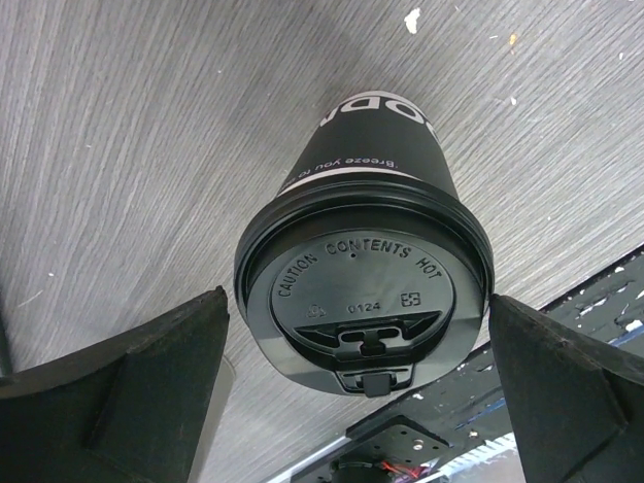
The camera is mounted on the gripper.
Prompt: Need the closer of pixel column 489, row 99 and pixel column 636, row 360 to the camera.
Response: pixel column 636, row 360

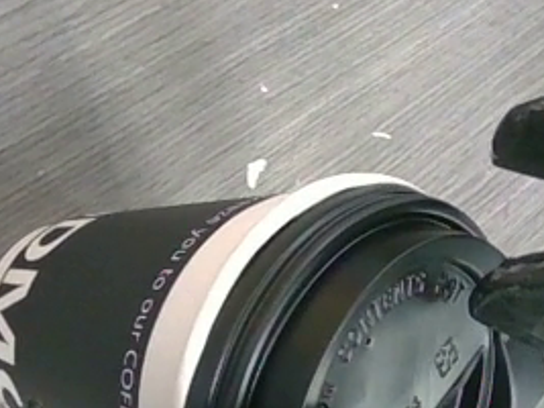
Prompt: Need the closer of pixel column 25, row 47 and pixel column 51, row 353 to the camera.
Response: pixel column 51, row 353

